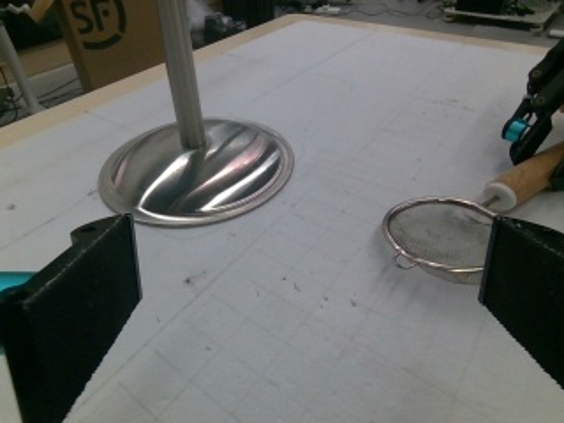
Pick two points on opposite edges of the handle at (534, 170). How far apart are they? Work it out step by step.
Real size ≈ 2.0 cm
Endpoints: (528, 160), (545, 187)
Size in the image = √((545 - 528)² + (187 - 160)²) = 32 px
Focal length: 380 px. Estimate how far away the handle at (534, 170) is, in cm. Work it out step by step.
Distance from the camera = focal length · real size / size in the image = 380 · 2.0 / 32 = 23.8 cm
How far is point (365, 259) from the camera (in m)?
0.22
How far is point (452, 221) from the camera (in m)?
0.24
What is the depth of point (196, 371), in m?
0.17
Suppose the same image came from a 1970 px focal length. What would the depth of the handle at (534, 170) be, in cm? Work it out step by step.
Distance from the camera = focal length · real size / size in the image = 1970 · 2.0 / 32 = 123.1 cm
